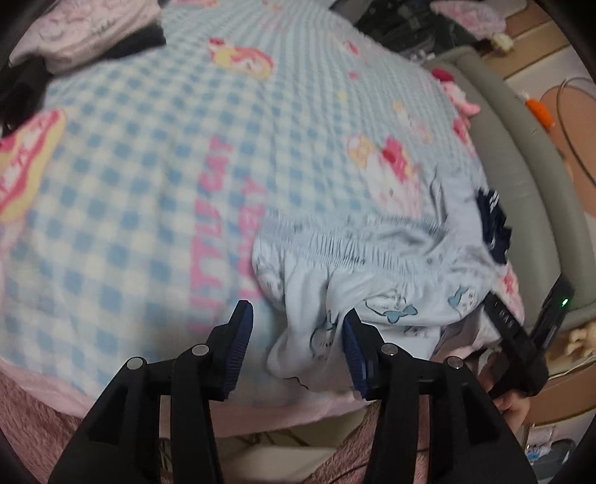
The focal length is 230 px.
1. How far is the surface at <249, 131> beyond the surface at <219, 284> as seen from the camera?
5.5 centimeters.
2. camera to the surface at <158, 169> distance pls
About 15.2 centimeters from the camera.
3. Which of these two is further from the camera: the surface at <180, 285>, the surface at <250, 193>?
The more distant is the surface at <250, 193>.
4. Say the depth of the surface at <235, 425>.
About 14.1 centimeters.
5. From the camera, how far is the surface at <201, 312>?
About 14.3 centimeters from the camera.
